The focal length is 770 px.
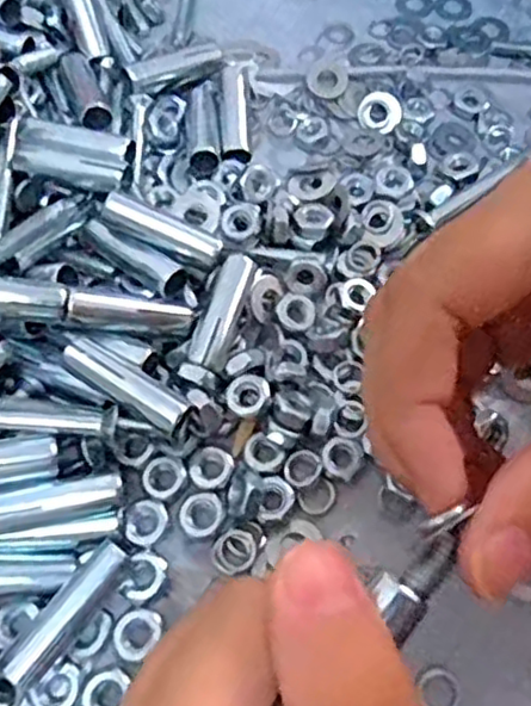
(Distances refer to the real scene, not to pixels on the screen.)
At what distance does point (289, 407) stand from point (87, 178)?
0.10 meters

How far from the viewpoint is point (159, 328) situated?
241 millimetres

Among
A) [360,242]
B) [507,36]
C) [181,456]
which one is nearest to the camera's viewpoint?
[181,456]

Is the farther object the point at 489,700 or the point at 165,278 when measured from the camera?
the point at 165,278

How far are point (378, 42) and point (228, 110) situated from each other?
0.08m

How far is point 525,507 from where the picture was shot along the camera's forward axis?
135 millimetres

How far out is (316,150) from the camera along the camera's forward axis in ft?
0.94

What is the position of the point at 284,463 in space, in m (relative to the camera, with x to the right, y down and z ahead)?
(0.006, 0.033, 0.235)

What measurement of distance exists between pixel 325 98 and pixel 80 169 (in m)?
0.10

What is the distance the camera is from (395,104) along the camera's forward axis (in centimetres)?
29.1

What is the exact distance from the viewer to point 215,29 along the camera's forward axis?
313mm

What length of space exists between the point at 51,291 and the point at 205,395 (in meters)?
0.05

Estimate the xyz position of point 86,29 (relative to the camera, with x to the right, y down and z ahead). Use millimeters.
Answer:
(-69, -124, 288)

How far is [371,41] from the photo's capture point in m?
0.31

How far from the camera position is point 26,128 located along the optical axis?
0.864ft

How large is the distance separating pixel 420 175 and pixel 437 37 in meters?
0.07

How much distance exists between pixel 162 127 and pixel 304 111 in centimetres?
5.5

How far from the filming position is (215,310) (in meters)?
0.24

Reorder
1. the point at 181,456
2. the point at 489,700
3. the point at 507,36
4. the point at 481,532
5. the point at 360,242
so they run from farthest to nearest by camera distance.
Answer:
the point at 507,36 → the point at 360,242 → the point at 181,456 → the point at 489,700 → the point at 481,532

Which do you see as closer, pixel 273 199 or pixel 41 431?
pixel 41 431

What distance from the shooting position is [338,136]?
291 millimetres

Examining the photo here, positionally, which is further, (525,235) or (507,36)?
(507,36)

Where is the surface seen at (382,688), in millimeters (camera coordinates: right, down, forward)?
(18, 51, 122)
